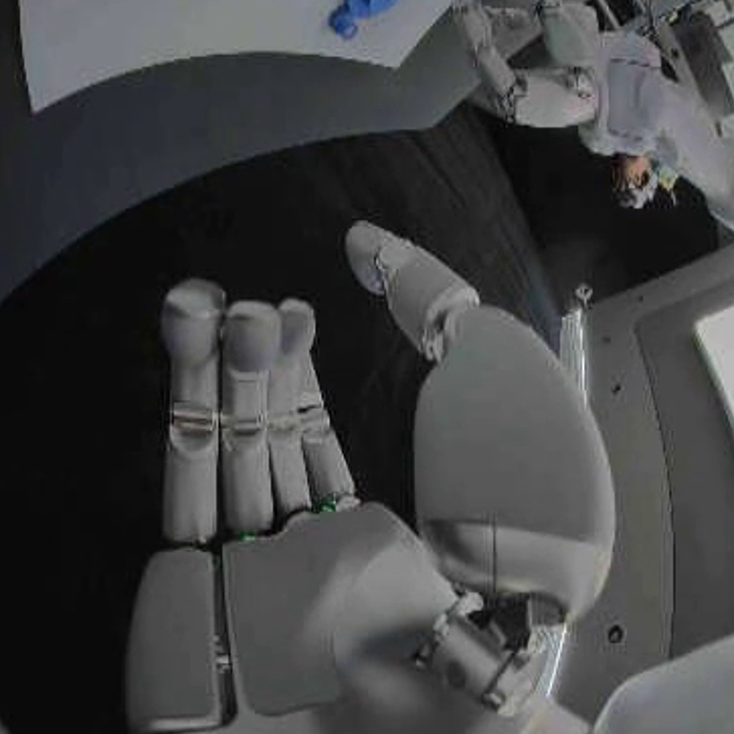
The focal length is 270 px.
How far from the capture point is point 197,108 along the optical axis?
0.154 m

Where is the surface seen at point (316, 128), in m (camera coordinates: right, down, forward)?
(-0.070, -0.265, 0.314)

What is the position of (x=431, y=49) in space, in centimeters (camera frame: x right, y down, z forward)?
(9.8, -36.8, 28.0)

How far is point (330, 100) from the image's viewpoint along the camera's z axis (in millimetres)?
274

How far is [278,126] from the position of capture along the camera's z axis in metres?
0.255

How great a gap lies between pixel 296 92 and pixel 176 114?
0.132 metres

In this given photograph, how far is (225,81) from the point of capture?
15.1 cm

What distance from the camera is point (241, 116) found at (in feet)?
0.659

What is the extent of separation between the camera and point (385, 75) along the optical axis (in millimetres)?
290

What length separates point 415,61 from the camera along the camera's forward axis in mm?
293

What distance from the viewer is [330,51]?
191 mm

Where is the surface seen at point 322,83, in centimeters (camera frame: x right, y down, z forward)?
(-4.9, -25.4, 23.5)

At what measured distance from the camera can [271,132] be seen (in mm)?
258
